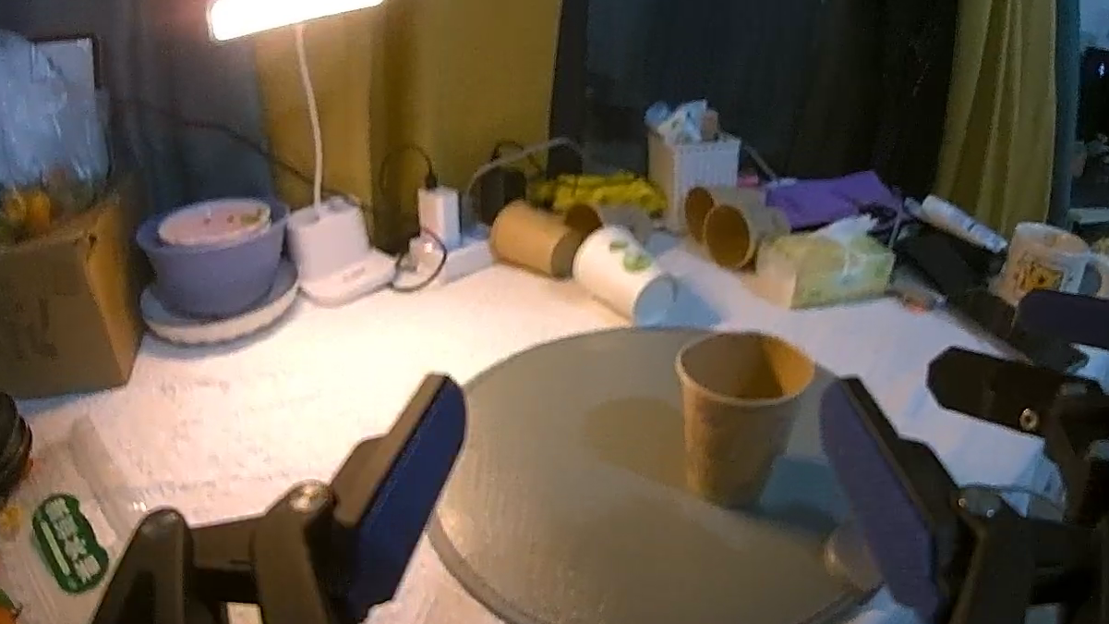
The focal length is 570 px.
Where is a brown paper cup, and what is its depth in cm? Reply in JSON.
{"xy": [739, 416], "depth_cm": 26.5}
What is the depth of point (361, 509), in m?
0.075
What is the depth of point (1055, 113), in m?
1.004
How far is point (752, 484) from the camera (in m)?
0.291
